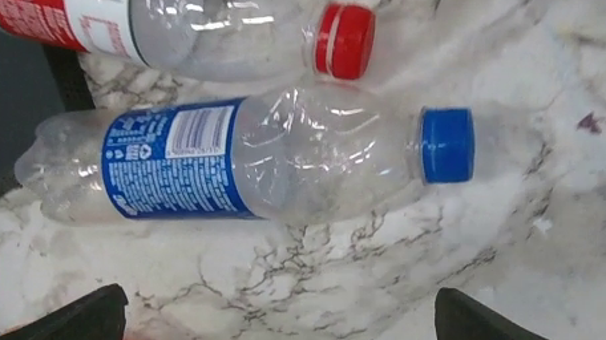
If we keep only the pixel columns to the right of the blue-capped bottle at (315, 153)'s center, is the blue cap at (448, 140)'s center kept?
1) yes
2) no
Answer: 1)
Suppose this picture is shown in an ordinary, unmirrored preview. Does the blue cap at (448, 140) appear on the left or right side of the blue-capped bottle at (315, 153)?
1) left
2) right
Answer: 2)
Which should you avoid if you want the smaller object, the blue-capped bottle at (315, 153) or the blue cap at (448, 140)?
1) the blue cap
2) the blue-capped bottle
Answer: 2)
